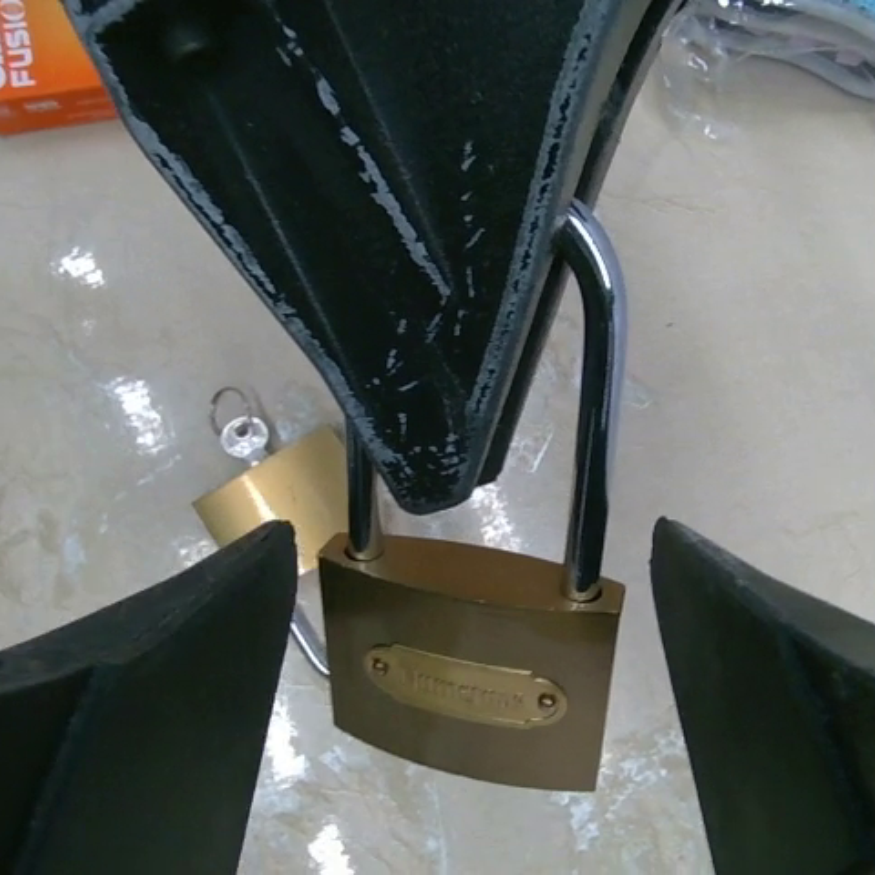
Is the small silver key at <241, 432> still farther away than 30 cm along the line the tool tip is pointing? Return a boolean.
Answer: False
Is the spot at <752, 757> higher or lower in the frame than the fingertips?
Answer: Lower
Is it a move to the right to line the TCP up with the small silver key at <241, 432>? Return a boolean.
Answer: False
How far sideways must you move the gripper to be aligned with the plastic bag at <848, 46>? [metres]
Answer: Right 0.171 m
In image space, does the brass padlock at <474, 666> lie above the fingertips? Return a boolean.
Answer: False
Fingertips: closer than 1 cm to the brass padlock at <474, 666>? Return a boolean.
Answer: False
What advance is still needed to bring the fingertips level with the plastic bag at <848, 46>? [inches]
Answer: About 10.6 in
